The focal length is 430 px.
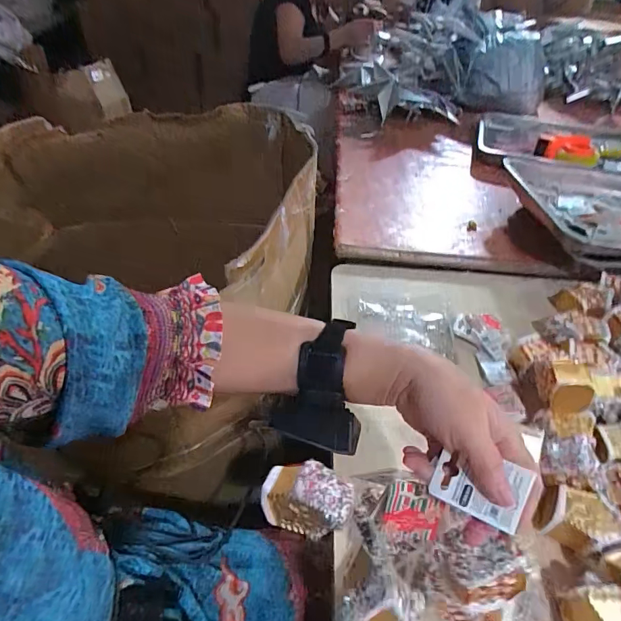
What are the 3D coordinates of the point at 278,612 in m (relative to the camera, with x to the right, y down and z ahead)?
(-0.038, 0.353, 0.491)

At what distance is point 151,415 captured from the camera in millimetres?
537

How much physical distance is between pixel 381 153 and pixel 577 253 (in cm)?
61.3

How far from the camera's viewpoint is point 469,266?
0.833 metres

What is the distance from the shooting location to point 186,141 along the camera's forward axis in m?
0.992

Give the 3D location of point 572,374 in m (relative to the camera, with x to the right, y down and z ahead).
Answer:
(0.328, 0.081, 0.546)

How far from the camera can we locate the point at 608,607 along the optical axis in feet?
1.295

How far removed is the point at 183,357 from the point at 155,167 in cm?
83.8

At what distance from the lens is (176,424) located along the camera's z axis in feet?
1.834

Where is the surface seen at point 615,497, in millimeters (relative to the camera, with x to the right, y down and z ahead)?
(348, 213, 496)

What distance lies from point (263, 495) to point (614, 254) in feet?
2.327

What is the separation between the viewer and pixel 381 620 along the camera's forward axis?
1.190 ft

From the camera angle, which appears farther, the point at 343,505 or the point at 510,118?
the point at 510,118

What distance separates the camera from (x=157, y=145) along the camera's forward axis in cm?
98.6

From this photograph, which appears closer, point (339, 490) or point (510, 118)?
point (339, 490)

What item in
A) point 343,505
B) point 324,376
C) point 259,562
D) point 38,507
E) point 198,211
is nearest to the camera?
point 38,507

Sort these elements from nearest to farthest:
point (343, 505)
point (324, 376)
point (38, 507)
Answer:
1. point (38, 507)
2. point (324, 376)
3. point (343, 505)

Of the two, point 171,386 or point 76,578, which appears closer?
point 76,578

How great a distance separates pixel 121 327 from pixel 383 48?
200.4 cm

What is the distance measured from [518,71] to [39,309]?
159.3 centimetres

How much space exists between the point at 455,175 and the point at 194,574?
1043 millimetres

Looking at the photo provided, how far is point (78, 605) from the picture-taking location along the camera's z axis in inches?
8.74

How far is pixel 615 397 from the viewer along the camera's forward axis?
57.1cm
